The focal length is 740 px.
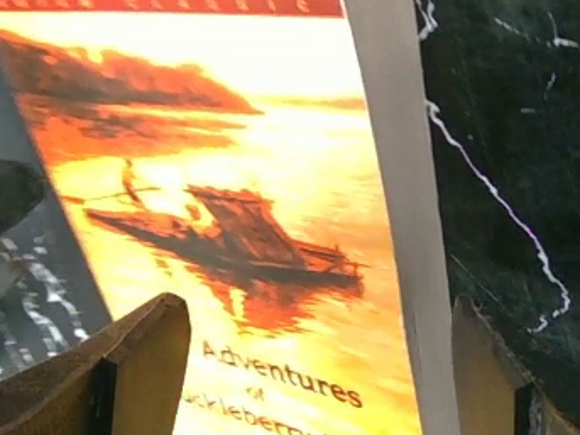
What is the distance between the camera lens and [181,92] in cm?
15.4

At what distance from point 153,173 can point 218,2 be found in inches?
2.10

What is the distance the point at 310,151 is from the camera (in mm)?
144

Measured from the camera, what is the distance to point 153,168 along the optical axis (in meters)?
0.174

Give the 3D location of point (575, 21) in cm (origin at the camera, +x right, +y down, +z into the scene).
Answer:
(4.9, -3.4, 12.1)

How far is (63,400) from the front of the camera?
0.091 m

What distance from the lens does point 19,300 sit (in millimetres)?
306

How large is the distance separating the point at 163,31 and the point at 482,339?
8.5 centimetres

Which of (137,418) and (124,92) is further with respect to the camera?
(124,92)

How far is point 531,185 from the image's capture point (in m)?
0.144

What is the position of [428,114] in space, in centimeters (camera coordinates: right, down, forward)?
(2.9, -2.1, 14.8)

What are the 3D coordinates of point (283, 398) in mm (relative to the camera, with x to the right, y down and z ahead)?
(-1, 49, 201)

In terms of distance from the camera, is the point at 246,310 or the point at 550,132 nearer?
the point at 550,132

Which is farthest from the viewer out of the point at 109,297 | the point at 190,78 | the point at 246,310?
the point at 109,297

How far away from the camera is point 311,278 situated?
166 mm

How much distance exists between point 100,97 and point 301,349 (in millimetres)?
76

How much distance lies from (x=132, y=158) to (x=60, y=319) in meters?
0.142

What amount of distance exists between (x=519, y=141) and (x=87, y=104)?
0.322 feet

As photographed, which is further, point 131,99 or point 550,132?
point 131,99

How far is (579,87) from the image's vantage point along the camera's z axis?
128mm

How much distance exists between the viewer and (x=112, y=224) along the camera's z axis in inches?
7.79

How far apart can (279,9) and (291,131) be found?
0.025 meters

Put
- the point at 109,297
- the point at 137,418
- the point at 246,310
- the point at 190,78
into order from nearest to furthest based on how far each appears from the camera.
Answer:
the point at 137,418 → the point at 190,78 → the point at 246,310 → the point at 109,297
